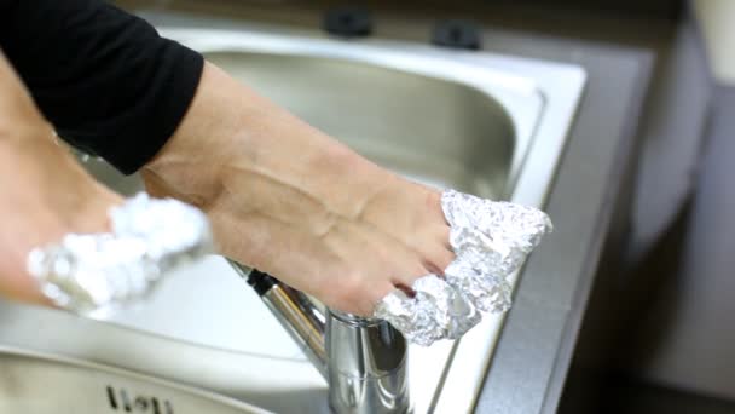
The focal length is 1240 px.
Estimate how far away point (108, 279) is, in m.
0.655
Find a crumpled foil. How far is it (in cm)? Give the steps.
Pixel: (120, 254)
Edge pixels: (42, 288), (207, 220)
Size in pixels = √((207 − 42)² + (288 − 220)²) = 178 px
Real size ≈ 9.5 cm
Distance from the camera = focal length × real size ÷ size in pixels = 1240 × 9.5 ÷ 178 = 66.2 cm
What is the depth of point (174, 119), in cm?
85.4
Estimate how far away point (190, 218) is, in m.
0.671
